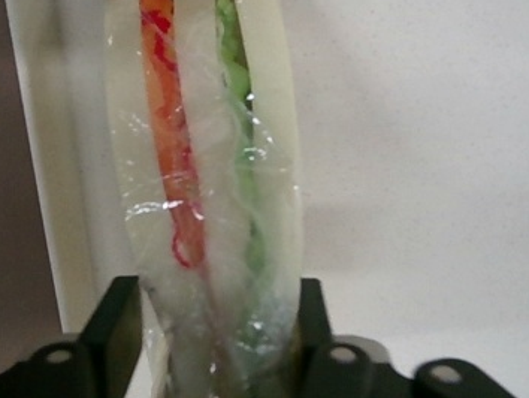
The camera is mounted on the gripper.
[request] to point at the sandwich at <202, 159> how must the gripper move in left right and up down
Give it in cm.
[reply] left: 0.2 / up: 4.8
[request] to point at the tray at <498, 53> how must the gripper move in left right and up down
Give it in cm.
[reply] right: 8.8 / up: 6.9
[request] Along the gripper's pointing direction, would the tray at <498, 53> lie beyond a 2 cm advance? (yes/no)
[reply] yes
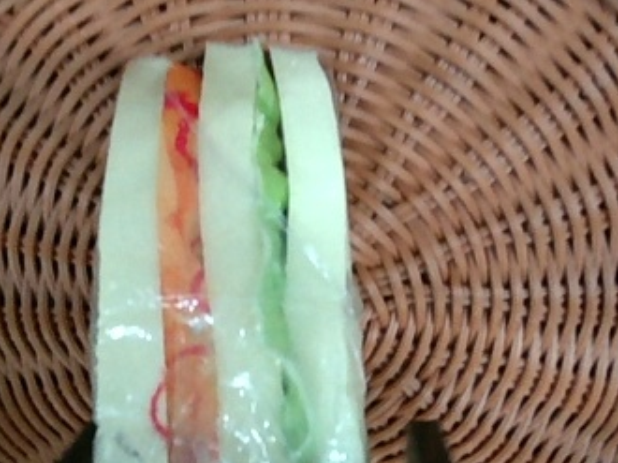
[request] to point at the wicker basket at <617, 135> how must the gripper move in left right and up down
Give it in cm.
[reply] right: 8.6 / up: 6.9
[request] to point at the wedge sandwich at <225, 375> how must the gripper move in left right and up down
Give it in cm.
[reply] left: 0.5 / up: 2.9
